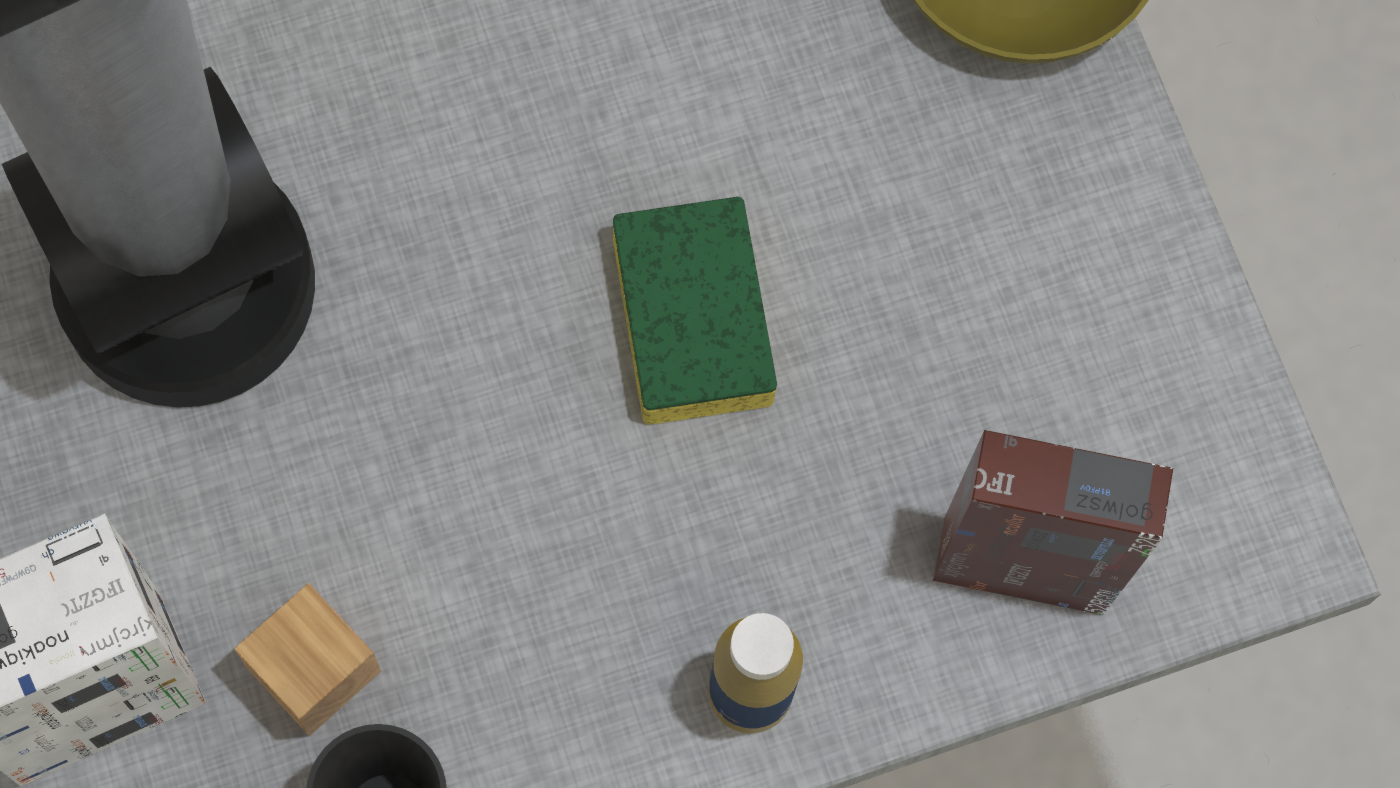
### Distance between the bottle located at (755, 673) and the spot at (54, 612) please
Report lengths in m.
0.3 m

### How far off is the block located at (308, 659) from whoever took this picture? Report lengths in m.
1.4 m

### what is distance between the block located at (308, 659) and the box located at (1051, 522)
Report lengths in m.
0.4 m

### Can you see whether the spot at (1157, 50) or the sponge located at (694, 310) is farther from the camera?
the spot at (1157, 50)

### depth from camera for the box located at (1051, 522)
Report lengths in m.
1.3 m

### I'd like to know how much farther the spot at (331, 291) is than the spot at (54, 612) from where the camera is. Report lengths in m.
0.2 m

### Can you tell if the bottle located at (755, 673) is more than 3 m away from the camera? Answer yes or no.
no

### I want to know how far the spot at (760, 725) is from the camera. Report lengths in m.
1.4 m

